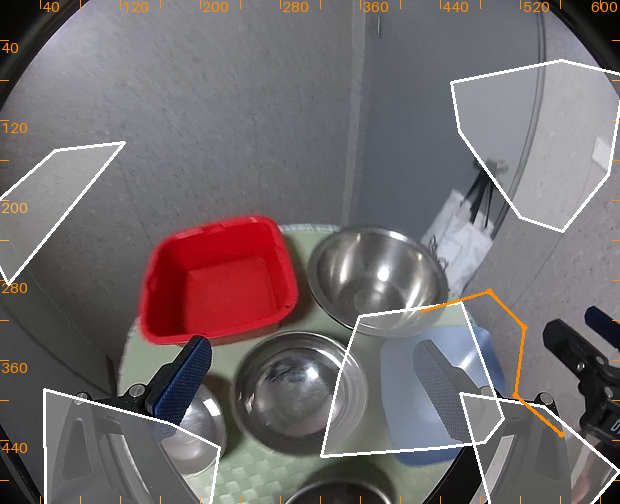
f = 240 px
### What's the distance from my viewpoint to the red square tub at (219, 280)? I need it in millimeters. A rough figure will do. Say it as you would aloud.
five hundred forty-five millimetres

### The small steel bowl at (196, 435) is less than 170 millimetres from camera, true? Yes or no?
no

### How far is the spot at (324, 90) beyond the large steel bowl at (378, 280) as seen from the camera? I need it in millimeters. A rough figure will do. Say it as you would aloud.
three hundred seventy-six millimetres

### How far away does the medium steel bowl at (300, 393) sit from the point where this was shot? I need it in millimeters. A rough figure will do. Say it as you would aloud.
three hundred seventy-two millimetres

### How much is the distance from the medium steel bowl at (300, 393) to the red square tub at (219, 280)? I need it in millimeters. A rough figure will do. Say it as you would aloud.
three hundred twenty-five millimetres

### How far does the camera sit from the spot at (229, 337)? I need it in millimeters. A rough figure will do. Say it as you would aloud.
four hundred seven millimetres

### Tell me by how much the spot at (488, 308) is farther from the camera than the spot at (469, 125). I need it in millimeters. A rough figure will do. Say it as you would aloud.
one hundred eighty millimetres

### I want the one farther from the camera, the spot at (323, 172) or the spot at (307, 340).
the spot at (323, 172)

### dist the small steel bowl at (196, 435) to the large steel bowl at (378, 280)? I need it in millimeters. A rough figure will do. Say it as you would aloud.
four hundred ninety millimetres

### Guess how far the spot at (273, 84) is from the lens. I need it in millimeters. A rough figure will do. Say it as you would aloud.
seven hundred fifty-nine millimetres

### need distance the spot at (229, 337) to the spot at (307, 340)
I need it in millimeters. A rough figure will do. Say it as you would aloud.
one hundred forty-five millimetres

